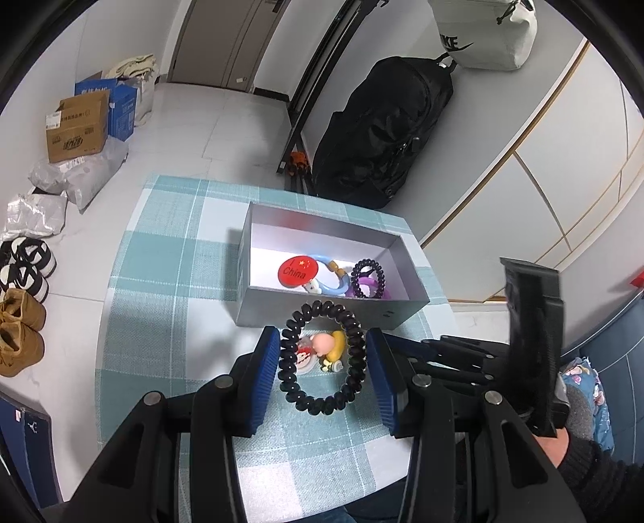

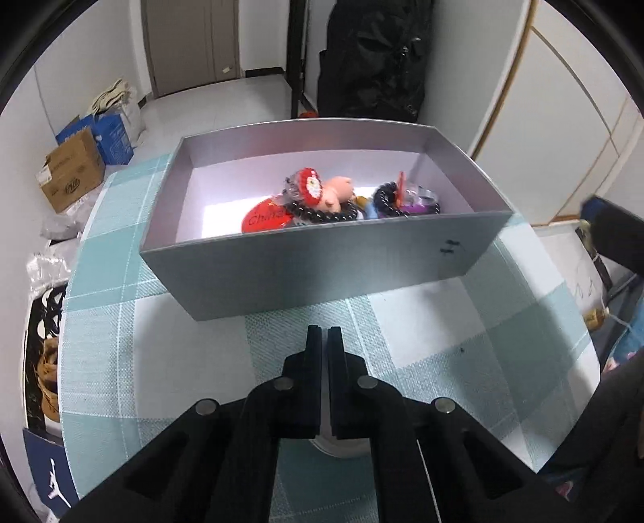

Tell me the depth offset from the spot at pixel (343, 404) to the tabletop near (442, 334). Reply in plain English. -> Around 0.062 m deeper.
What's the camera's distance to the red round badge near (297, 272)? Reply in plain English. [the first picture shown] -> I'd estimate 0.253 m.
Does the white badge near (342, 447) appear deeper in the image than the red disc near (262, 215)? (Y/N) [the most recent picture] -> N
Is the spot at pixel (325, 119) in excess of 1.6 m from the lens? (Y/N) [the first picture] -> N
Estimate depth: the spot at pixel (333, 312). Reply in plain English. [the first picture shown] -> Close to 0.126 m.
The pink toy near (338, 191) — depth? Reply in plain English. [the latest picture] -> 0.153 m or so.
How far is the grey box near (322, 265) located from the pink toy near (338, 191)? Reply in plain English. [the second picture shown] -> About 0.070 m.
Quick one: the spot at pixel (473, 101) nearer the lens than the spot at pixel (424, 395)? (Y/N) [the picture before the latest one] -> N
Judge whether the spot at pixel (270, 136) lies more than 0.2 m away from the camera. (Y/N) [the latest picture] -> N
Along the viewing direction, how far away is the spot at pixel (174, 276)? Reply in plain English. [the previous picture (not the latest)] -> Roughly 0.205 m.
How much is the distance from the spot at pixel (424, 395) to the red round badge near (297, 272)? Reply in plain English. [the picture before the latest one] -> Around 0.197 m, point to point.
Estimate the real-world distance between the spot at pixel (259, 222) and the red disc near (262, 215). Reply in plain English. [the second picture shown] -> Around 0.008 m, point to point.
